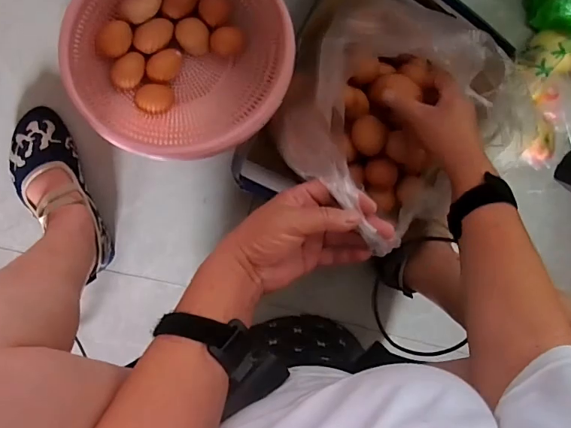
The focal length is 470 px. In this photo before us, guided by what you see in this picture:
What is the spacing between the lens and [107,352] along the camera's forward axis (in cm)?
63.0

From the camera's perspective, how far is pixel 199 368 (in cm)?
31.8

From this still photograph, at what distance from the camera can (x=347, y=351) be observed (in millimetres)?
674

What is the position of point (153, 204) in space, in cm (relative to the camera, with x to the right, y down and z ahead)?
(-18.3, -1.7, 63.7)

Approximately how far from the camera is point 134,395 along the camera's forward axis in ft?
0.948

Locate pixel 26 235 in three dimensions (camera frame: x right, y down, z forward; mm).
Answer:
(-374, 13, 602)

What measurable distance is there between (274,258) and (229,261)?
0.037 m

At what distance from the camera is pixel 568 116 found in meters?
0.619

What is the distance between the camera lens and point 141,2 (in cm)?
51.4

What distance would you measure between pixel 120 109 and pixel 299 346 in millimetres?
408

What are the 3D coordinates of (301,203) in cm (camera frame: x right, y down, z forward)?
(1.4, -0.9, 40.8)

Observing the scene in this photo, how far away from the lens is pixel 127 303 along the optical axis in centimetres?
64.3

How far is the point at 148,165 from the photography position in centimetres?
62.5

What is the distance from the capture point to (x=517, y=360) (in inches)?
12.62
